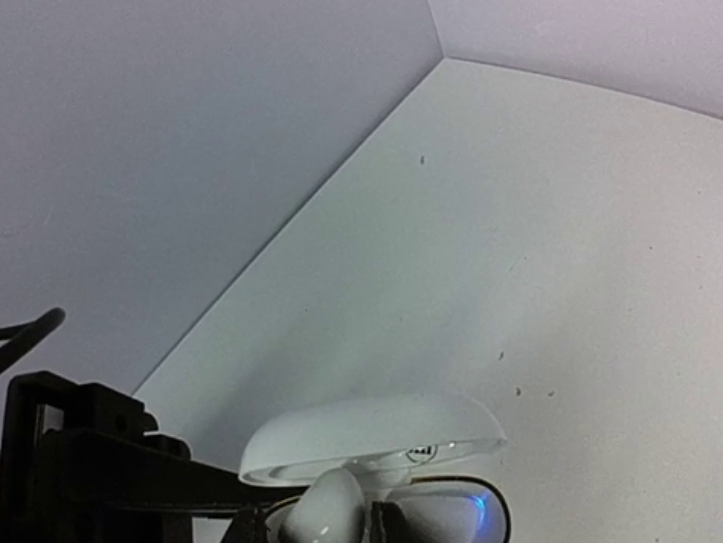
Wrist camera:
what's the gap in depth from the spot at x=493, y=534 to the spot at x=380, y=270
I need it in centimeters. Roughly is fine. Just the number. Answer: 41
